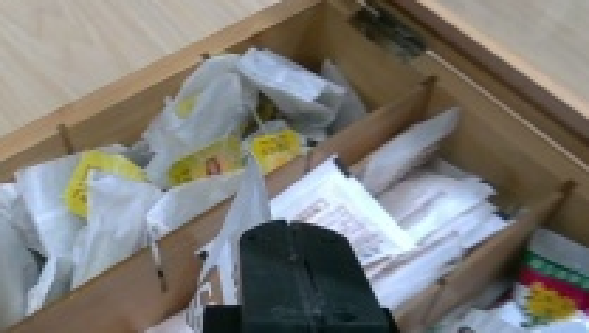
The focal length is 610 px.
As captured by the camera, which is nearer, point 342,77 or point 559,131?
point 559,131

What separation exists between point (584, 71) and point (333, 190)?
0.311 ft

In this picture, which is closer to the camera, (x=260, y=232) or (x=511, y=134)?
(x=260, y=232)

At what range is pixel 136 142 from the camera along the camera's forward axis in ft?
0.89

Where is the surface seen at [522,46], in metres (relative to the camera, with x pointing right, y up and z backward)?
(0.081, 0.042, -0.233)

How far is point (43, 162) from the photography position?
242 mm

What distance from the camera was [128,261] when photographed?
0.677 ft

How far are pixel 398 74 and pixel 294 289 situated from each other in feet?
0.69

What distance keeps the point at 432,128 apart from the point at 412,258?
2.27 inches

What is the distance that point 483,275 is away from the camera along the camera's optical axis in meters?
0.24

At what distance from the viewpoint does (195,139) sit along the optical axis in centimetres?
24.9

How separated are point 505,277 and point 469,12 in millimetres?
107

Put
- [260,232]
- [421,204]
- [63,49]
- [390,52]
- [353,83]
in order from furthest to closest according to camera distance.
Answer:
[63,49] > [353,83] > [390,52] > [421,204] > [260,232]

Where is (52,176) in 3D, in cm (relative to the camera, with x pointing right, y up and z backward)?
(-9.8, -0.4, -24.1)

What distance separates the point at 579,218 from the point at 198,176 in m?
0.15

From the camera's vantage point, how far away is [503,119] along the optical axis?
25.7 centimetres

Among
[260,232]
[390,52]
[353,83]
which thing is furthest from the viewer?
[353,83]

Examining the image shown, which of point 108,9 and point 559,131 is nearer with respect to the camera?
point 559,131

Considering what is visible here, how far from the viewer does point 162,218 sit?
0.773ft

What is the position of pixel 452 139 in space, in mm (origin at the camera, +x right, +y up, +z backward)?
(67, 11, -274)

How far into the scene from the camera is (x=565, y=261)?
0.785 ft

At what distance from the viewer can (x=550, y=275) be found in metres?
0.24

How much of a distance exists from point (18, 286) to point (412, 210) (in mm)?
158
